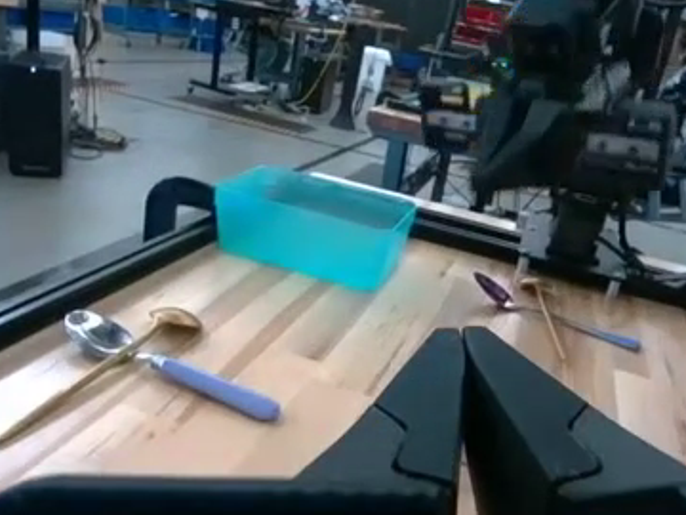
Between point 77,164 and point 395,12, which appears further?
point 395,12

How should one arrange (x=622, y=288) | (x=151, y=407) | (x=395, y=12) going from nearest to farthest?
(x=151, y=407)
(x=622, y=288)
(x=395, y=12)

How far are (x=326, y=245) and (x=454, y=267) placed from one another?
0.17 m

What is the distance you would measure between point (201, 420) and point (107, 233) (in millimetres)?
2555

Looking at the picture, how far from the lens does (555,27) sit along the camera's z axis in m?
0.37

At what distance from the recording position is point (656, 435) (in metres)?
0.43

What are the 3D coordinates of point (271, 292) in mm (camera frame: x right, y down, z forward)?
(-63, 32, 569)

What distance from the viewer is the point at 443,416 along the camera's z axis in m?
0.07

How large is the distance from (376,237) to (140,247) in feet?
0.70

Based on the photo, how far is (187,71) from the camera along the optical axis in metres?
5.71

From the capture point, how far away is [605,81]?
41.0cm

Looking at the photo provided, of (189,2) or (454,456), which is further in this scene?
(189,2)

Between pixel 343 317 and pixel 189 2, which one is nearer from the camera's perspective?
pixel 343 317

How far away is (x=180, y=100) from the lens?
5.52 m

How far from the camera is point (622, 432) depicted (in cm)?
6.5

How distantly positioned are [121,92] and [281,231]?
5363 millimetres

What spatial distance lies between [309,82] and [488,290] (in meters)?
4.84

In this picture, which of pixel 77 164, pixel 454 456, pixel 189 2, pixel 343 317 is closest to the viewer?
pixel 454 456

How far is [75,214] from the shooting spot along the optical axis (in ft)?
9.61

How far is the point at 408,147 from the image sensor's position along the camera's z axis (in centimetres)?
181.6

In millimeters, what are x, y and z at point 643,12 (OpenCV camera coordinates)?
(225, -184, 437)

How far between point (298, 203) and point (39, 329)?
323 mm

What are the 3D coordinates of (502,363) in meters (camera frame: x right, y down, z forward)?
(0.023, 0.015, 0.086)
